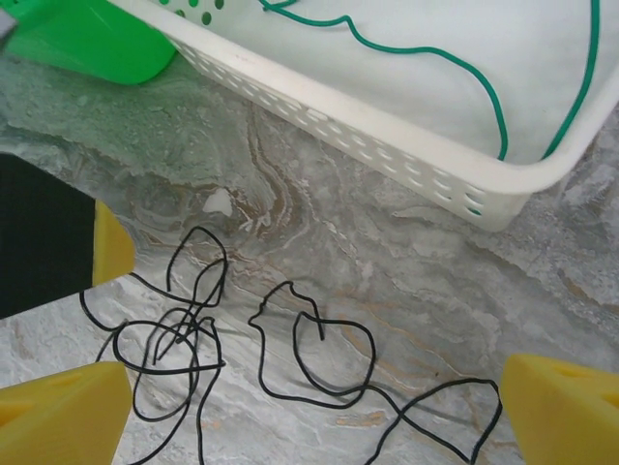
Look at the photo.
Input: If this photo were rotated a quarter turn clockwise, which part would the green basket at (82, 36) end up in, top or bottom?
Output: Top
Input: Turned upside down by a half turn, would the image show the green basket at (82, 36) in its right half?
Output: Yes
